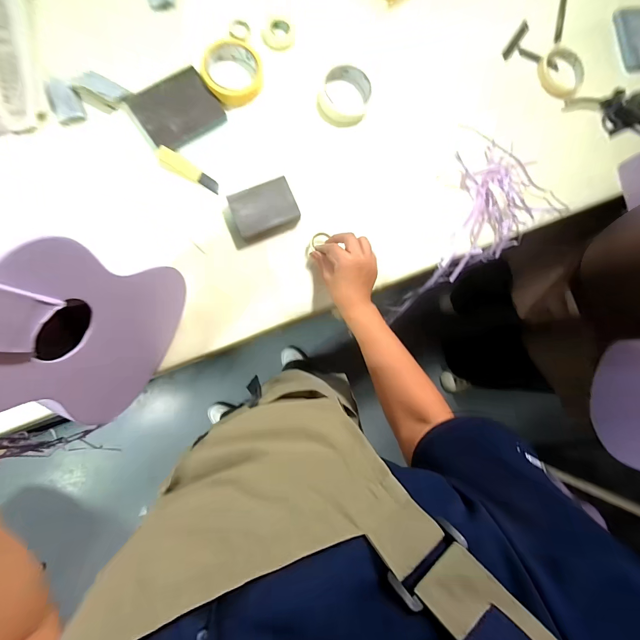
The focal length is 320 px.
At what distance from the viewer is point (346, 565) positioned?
0.15 meters

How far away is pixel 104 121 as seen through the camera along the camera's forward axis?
1.591 ft

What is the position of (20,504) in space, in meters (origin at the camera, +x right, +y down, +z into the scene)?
(-0.955, 0.588, 1.024)

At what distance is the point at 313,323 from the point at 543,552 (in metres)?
1.07

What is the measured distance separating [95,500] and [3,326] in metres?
1.27

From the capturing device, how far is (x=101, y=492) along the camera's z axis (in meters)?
1.16

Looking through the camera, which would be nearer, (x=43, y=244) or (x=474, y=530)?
(x=474, y=530)

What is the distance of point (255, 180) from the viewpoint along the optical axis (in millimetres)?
528

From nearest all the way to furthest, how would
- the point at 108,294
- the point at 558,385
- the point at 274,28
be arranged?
1. the point at 108,294
2. the point at 274,28
3. the point at 558,385

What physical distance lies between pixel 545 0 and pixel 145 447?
1629mm

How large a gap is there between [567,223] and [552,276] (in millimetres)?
121

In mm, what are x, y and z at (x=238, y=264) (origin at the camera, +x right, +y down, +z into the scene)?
(-127, -86, 498)

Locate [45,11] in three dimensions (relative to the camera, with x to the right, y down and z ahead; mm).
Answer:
(-414, -466, 484)

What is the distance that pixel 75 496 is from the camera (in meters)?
1.11

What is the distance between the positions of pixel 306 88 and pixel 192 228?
12.66 inches

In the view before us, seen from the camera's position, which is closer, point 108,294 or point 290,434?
point 290,434

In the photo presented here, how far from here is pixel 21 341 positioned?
0.785ft

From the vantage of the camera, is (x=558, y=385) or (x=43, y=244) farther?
(x=558, y=385)

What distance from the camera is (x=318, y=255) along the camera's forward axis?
0.48 metres

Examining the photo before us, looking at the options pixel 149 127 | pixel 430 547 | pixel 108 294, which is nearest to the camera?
pixel 430 547

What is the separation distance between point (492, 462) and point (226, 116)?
57.6 cm

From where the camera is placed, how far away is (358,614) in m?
0.14

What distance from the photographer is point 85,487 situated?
112.8 centimetres
